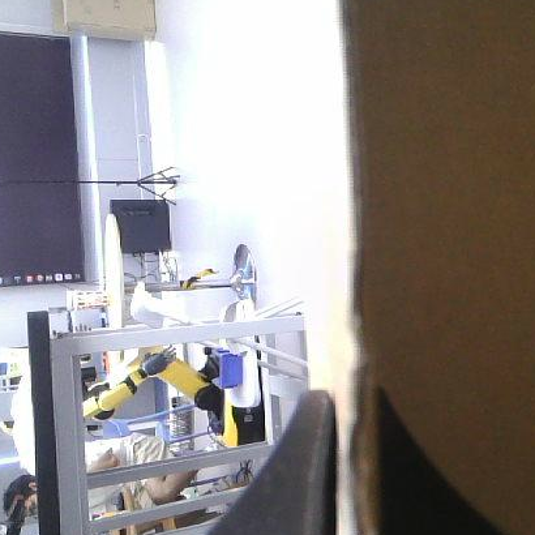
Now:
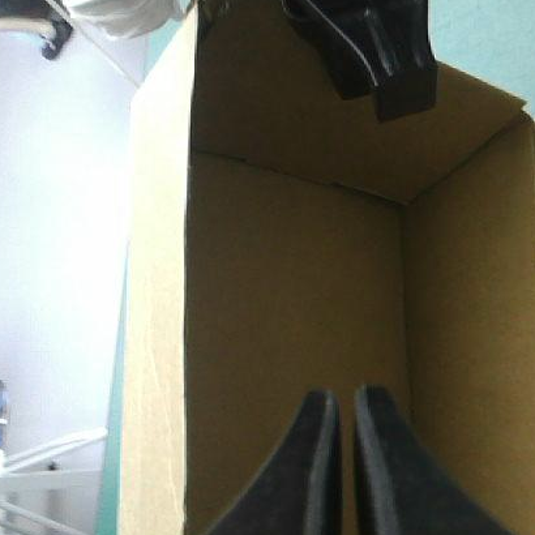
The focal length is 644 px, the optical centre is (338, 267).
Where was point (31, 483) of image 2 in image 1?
[282, 326]
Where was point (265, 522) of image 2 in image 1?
on the gripper
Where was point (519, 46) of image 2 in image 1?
out of view
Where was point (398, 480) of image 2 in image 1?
on the gripper
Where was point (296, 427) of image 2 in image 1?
on the gripper
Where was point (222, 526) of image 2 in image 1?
on the gripper
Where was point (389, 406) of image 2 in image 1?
on the gripper
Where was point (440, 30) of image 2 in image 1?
out of view
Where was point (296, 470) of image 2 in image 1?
on the gripper
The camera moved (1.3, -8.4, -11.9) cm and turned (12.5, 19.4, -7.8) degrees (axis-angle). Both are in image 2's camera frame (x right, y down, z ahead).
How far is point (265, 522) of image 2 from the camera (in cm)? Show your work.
Same point in image 1: it moves with the camera, so can't triangulate
Estimated depth ≈ 7.5 cm
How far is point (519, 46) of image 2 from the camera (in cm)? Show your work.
Same point in image 1: out of view, so can't triangulate
Estimated depth ≈ 38.5 cm
